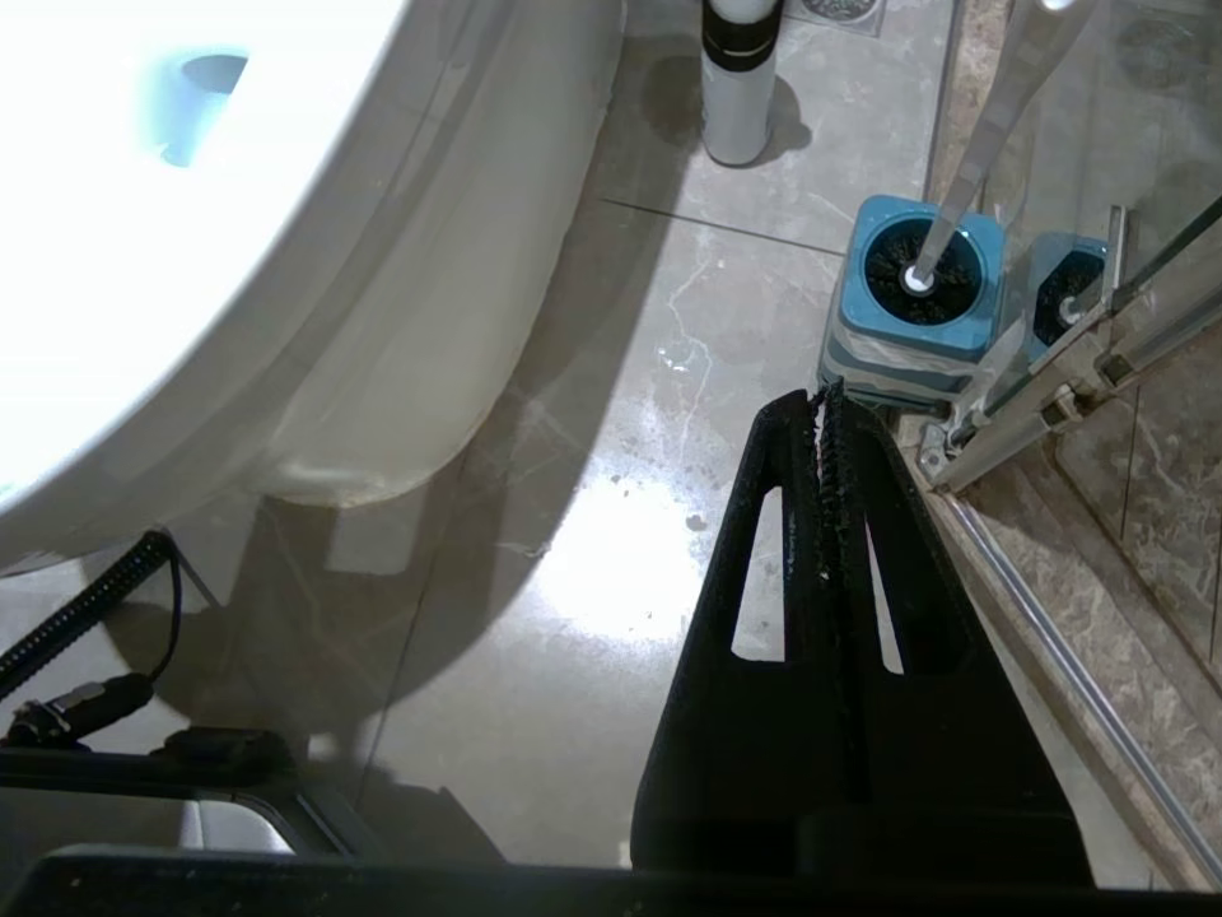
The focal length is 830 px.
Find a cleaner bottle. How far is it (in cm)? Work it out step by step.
Location: (738, 99)
Edge pixels: (702, 82), (774, 82)
Apparent size = 774 - 702 = 72 px
True size ≈ 5.5 cm
Distance from the camera = focal length · true size / apparent size = 830 · 5.5 / 72 = 63.4 cm
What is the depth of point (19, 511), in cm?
25.8
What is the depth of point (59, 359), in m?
0.266
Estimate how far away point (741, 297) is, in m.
0.685
